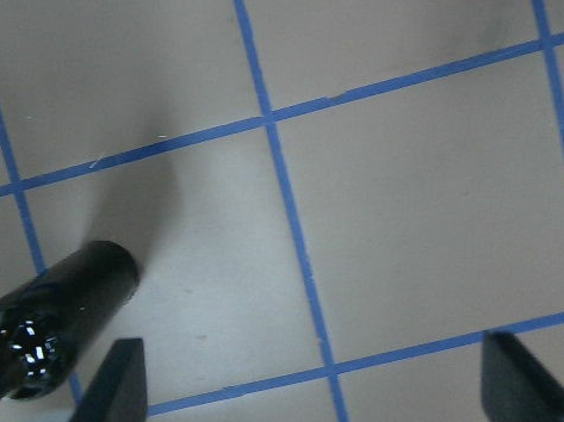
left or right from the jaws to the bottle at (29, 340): Left
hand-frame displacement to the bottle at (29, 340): Left by 160 mm / down by 79 mm / forward by 173 mm
